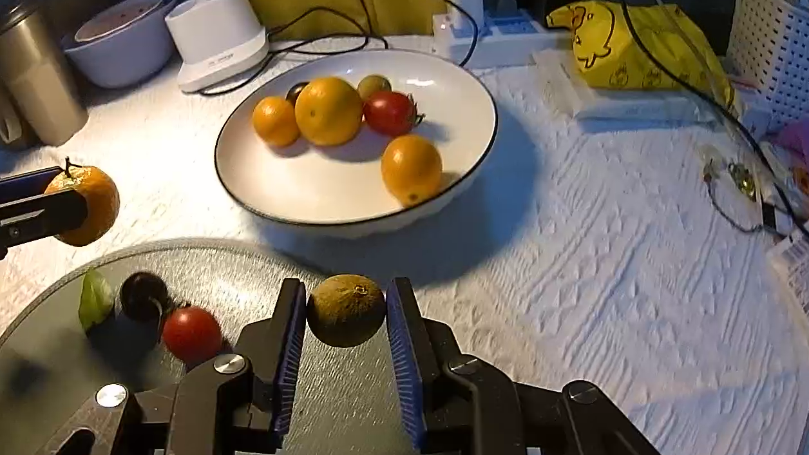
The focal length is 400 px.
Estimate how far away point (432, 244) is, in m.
0.200
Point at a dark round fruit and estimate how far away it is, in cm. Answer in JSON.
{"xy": [144, 296], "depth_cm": 17.9}
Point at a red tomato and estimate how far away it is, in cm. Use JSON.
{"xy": [390, 112], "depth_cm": 24.1}
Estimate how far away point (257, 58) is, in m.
0.371
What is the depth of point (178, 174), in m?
0.283
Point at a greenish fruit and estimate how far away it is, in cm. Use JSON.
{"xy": [374, 84], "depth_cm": 26.6}
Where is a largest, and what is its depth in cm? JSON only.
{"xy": [329, 110], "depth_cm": 23.4}
